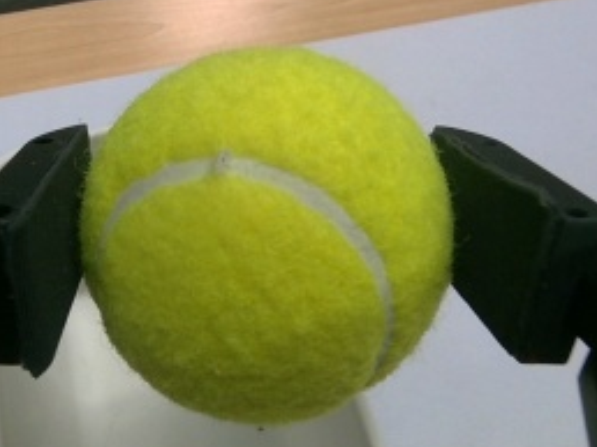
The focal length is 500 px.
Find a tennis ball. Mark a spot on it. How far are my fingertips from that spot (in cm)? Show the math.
Where the fingertips would meet: at (248, 182), depth ~ 10.8 cm
Tennis ball: at (264, 221), depth ~ 7.5 cm
Forward = object depth - fingertip depth = 7.5 - 10.8 = -3.3 cm
Right of the fingertips ~ 0.1 cm
Down from the fingertips ~ 0.7 cm
Total distance = sqrt(forward**2 + right**2 + down**2) = sqrt((-3.3)**2 + 0.1**2 + 0.7**2) = 3.4 cm
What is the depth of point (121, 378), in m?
0.217
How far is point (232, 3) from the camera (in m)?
0.379
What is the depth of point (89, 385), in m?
0.215
